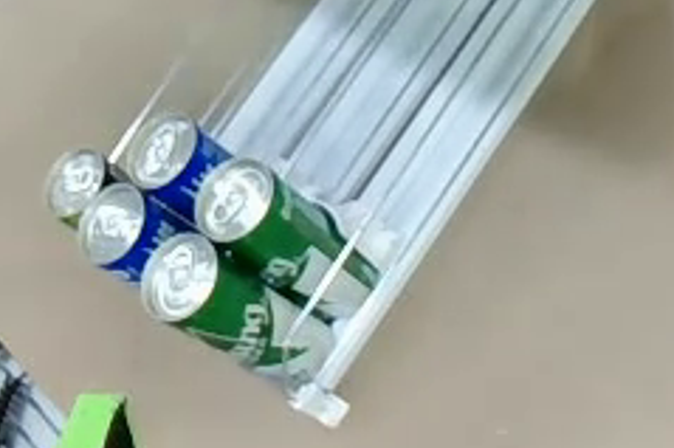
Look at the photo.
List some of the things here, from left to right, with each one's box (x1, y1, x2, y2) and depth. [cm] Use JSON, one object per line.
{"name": "blue soda can", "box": [76, 183, 183, 282], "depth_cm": 57.8}
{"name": "blue soda can", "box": [118, 113, 231, 228], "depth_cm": 59.3}
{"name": "green soda can", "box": [141, 234, 333, 378], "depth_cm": 53.7}
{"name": "green soda can", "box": [195, 158, 381, 293], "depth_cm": 55.0}

